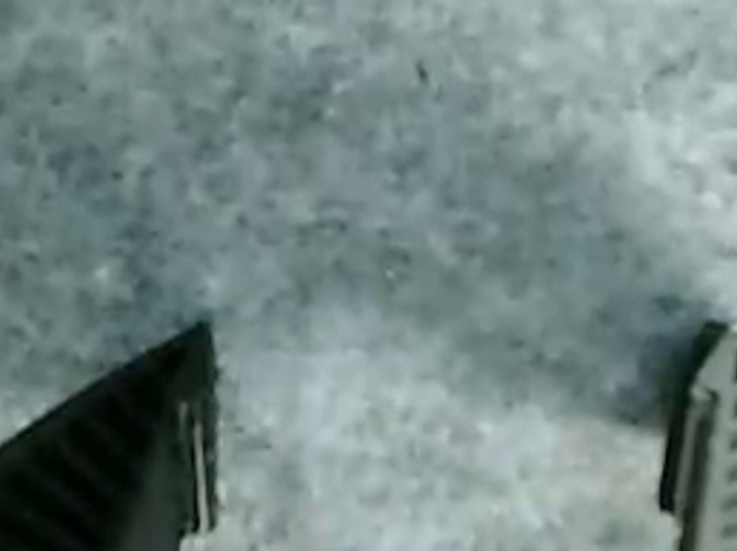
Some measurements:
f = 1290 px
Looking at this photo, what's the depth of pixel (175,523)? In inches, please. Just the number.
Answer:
4.5
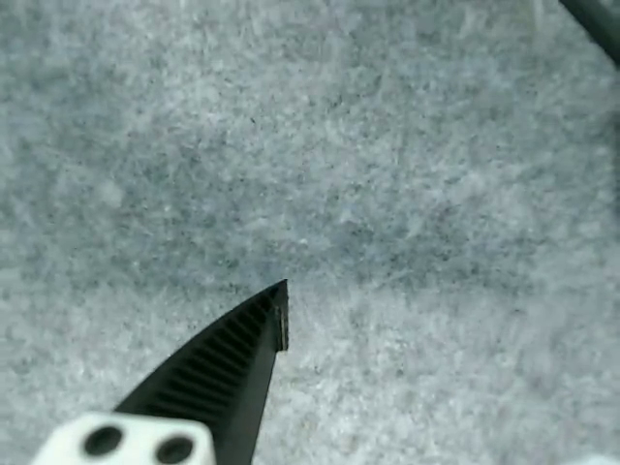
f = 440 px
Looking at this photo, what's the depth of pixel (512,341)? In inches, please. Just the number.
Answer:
4.9
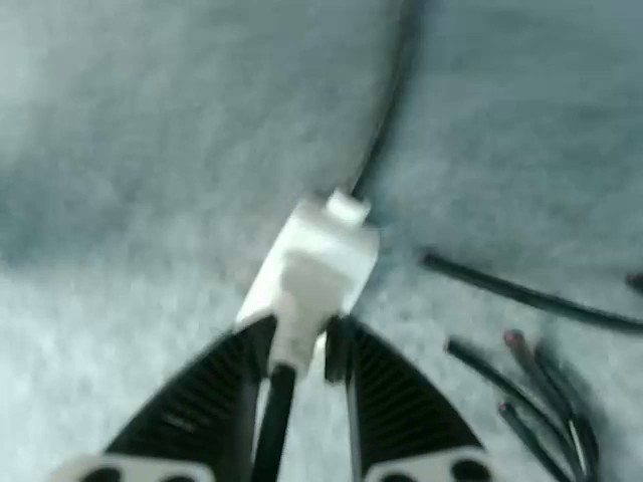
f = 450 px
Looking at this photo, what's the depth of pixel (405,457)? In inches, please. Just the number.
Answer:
3.2
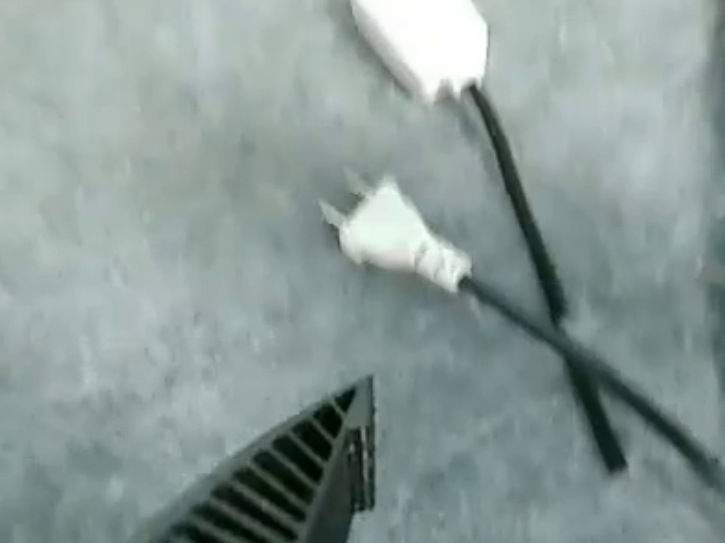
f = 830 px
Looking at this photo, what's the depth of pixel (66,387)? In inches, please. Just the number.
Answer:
10.0
